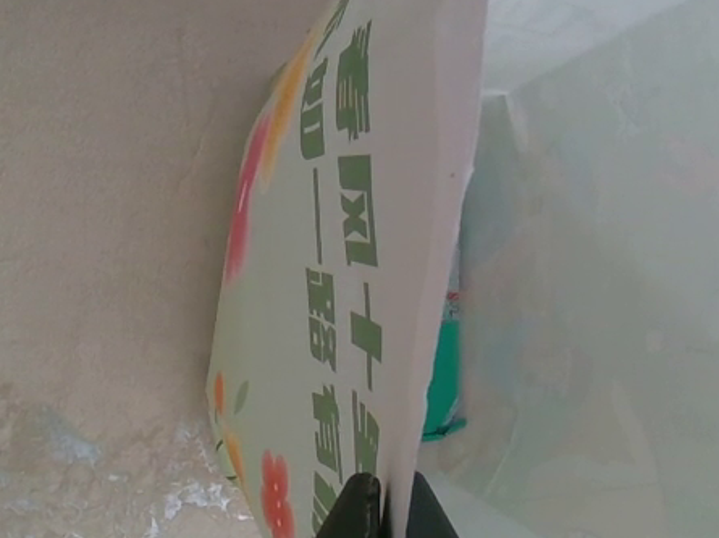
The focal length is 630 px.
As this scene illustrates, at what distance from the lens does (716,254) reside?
21.7 centimetres

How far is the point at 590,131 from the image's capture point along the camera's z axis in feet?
0.89

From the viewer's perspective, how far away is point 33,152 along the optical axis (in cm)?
28.3

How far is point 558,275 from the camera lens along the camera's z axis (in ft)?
0.94

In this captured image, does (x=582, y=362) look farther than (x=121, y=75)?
No

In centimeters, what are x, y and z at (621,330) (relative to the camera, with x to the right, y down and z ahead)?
(10.6, 2.5, 25.0)

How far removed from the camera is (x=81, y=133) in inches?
11.48

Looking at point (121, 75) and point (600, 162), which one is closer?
point (600, 162)

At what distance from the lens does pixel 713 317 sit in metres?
0.22

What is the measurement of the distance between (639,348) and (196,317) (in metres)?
0.20

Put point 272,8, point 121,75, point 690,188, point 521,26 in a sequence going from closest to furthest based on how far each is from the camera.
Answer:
point 690,188 < point 521,26 < point 121,75 < point 272,8

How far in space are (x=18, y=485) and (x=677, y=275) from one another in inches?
11.27

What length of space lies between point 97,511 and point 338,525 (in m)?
0.26

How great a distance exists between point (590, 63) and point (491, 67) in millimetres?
43

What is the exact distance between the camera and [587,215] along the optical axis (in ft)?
0.90

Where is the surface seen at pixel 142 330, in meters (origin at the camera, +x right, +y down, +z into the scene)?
(-0.101, 0.029, 0.297)

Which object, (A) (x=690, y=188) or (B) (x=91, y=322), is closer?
(A) (x=690, y=188)

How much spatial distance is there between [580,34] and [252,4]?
165 millimetres

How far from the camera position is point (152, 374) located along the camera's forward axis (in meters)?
0.30

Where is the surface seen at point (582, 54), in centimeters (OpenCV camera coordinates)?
(9.5, -9.2, 26.8)

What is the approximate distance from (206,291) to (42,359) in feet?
0.25

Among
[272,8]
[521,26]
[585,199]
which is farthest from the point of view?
[272,8]

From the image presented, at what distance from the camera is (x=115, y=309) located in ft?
0.96
